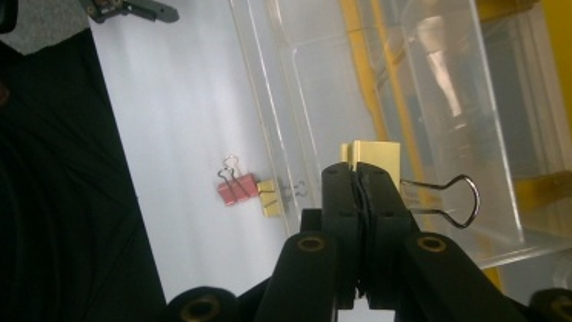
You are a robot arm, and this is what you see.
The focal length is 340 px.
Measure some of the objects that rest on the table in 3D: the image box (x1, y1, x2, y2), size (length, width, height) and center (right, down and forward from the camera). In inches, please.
- pink binder clip: [218, 156, 258, 206], [2.1, 1.7, 0.8], [-2.2, 0.8, 15.7] in

